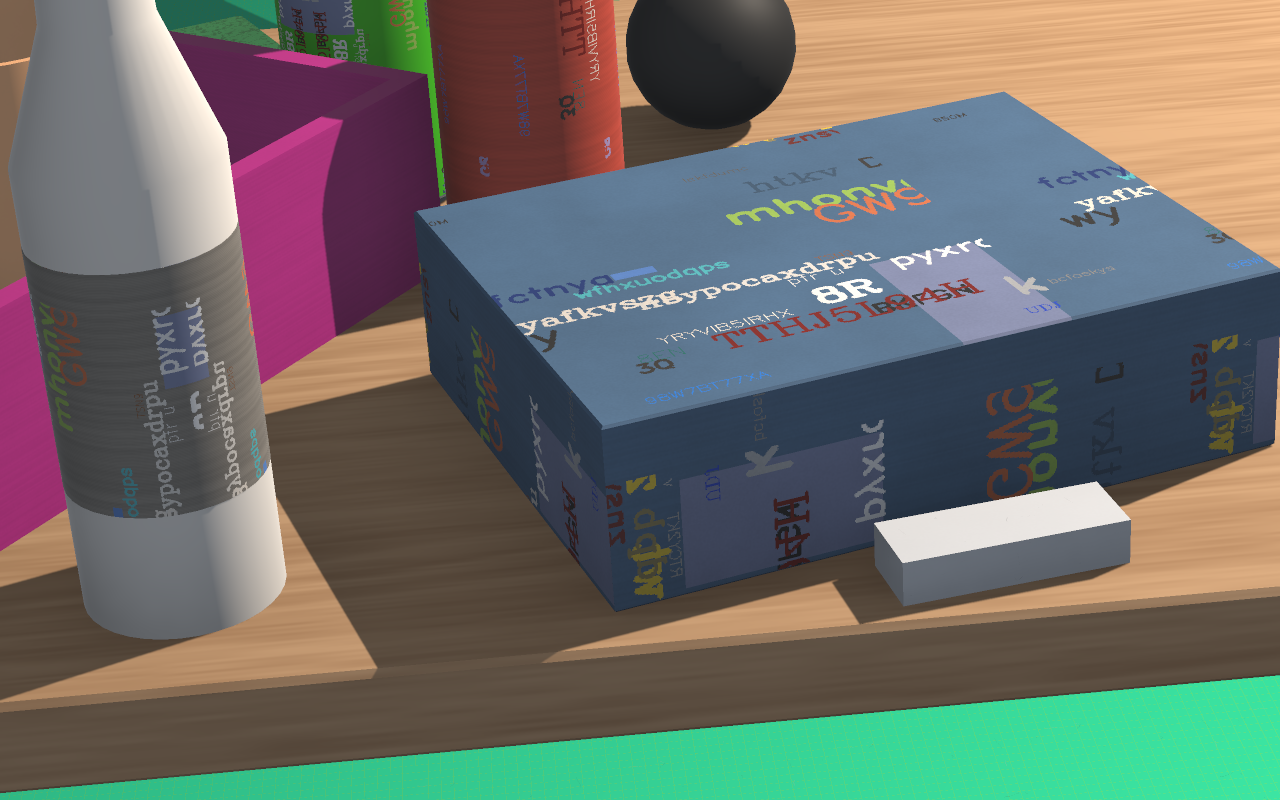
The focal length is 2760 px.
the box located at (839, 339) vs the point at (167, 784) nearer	box located at (839, 339)
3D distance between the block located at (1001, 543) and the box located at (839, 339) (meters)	0.08
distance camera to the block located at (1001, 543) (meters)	0.79
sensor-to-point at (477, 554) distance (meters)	0.83
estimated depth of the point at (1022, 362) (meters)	0.81
